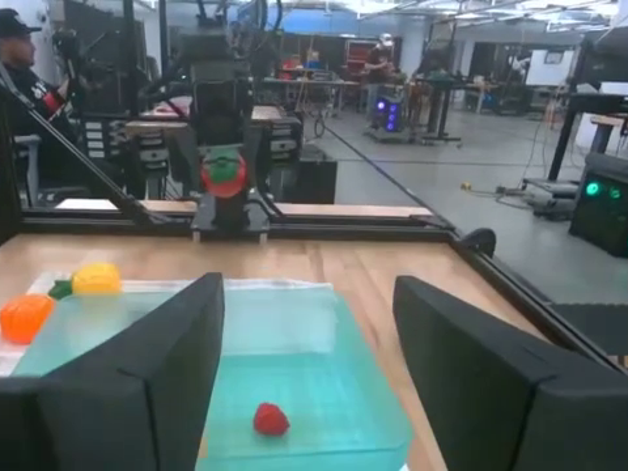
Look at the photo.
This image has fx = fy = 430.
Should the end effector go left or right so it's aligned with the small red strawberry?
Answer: Left
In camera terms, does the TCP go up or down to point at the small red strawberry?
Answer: Down
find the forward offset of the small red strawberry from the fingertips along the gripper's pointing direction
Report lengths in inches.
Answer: 6.0 inches
